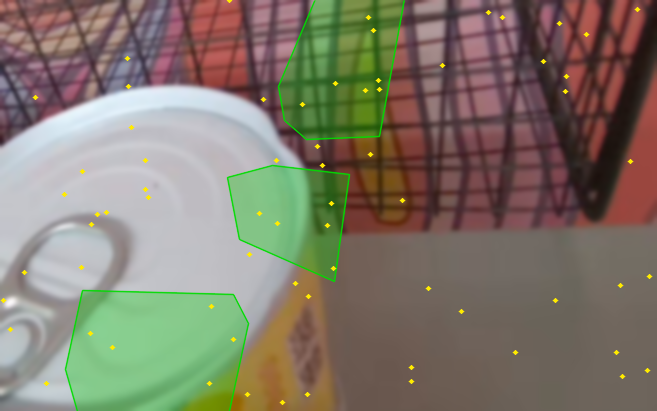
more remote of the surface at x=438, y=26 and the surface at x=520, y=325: surface at x=438, y=26
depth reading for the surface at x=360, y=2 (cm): 32.6
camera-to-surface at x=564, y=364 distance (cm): 14.4
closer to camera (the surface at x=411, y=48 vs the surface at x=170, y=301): surface at x=170, y=301
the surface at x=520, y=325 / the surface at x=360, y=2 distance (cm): 21.9
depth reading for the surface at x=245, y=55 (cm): 34.8
